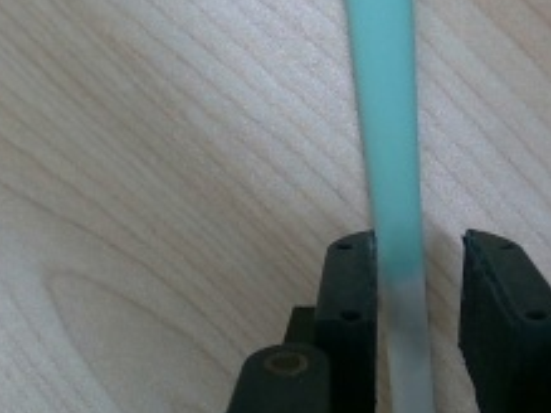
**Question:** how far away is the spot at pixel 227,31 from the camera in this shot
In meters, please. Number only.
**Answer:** 0.123

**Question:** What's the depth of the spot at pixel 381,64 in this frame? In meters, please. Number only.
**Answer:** 0.094

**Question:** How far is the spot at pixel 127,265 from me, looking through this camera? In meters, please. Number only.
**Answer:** 0.124

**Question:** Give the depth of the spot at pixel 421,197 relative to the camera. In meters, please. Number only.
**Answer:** 0.113

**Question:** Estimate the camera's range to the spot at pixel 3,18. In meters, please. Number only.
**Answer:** 0.129

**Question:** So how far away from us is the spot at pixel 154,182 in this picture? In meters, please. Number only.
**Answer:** 0.124

